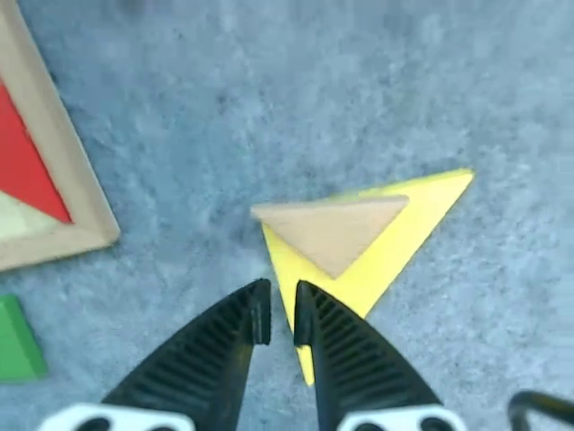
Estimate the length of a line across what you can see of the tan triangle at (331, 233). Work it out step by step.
Actual span ≈ 2.8 cm
Edge pixels: (329, 199), (335, 278)
Span in the image = √((335 − 329)² + (278 − 199)²) = 79 px
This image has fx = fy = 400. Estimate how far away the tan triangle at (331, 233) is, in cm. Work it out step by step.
Distance = focal length × actual span / span in the image = 400 × 2.8 / 79 = 14.2 cm
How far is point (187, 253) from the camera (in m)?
0.147
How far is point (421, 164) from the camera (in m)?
0.132
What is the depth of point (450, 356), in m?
0.159
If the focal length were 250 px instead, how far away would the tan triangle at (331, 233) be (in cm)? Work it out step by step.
Distance = focal length × actual span / span in the image = 250 × 2.8 / 79 = 8.9 cm
